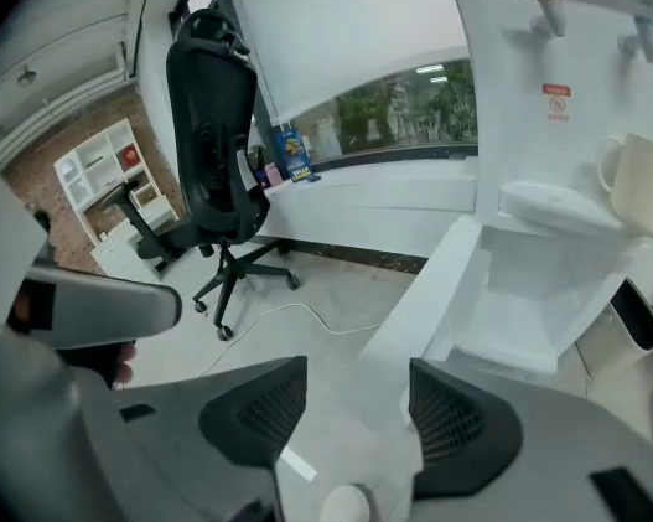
1. From the camera, how far is the black office chair at (x=219, y=154)?
0.609 m
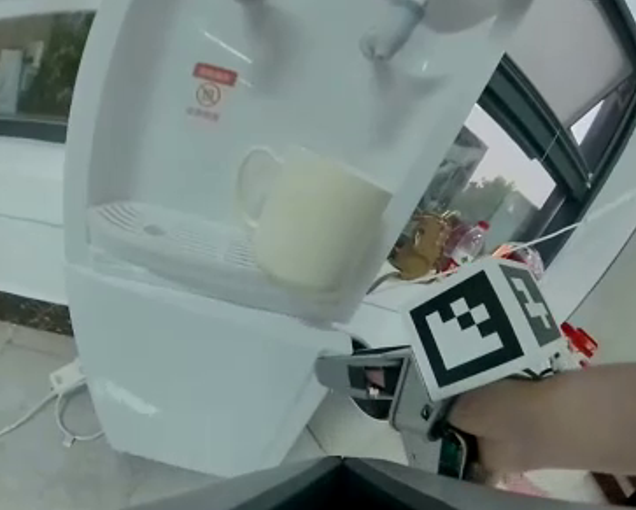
2. From the camera, how far is the cream mug at (x=309, y=223)?
0.174 m
